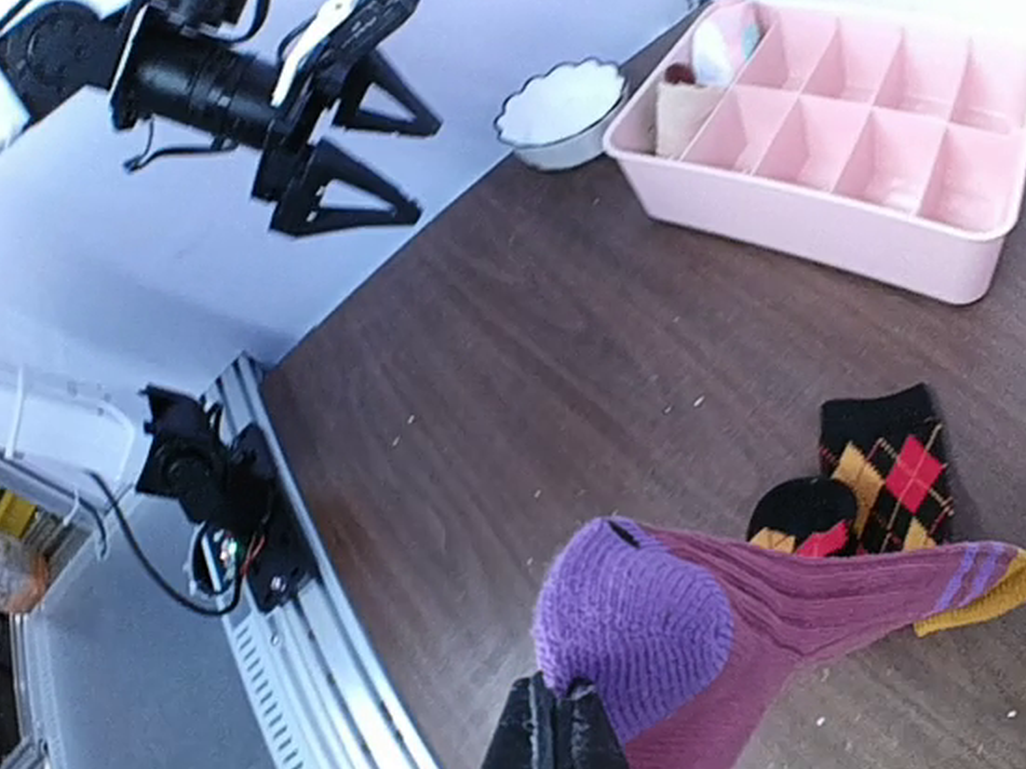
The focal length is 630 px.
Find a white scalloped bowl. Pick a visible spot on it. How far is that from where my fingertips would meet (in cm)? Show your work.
Where the fingertips would meet: at (555, 704), depth ≈ 9.2 cm
White scalloped bowl: at (555, 120), depth ≈ 64.0 cm
Forward = object depth - fingertip depth = 64.0 - 9.2 = 54.8 cm
Right of the fingertips ≈ 1.0 cm
Down from the fingertips ≈ -31.7 cm
Total distance = sqrt(forward^2 + right^2 + down^2) = sqrt(54.8^2 + 1.0^2 + (-31.7)^2) = 63.3 cm
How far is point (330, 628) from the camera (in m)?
0.440
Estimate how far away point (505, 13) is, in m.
0.622
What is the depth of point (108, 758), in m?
0.449
